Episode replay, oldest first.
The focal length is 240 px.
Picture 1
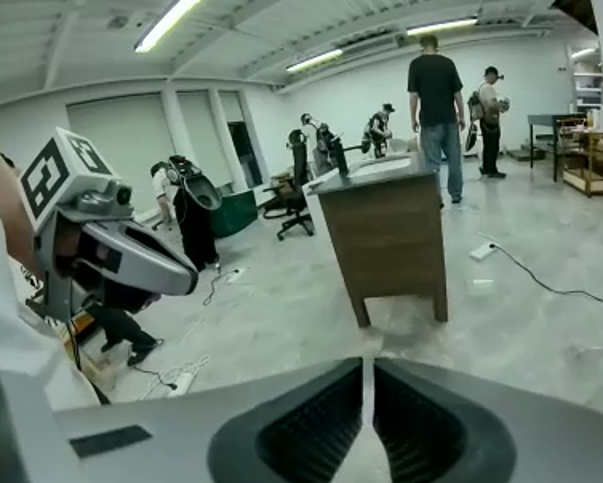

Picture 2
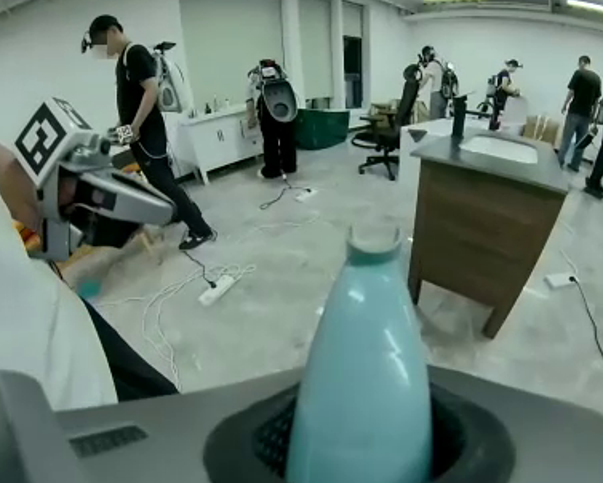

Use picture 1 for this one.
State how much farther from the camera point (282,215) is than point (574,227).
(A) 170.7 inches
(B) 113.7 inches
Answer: B
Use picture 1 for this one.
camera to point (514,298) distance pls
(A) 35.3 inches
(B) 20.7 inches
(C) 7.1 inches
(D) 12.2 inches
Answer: A
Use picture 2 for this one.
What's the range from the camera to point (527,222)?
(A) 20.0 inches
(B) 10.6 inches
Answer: A
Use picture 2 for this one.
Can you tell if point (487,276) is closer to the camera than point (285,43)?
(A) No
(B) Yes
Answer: B
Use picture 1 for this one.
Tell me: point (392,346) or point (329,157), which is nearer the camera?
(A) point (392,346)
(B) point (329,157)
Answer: A
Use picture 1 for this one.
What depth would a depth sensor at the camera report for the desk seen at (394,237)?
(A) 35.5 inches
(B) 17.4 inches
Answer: A
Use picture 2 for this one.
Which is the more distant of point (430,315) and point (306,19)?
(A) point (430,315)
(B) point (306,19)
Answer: B
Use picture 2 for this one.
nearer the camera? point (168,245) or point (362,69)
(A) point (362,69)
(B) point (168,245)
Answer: B
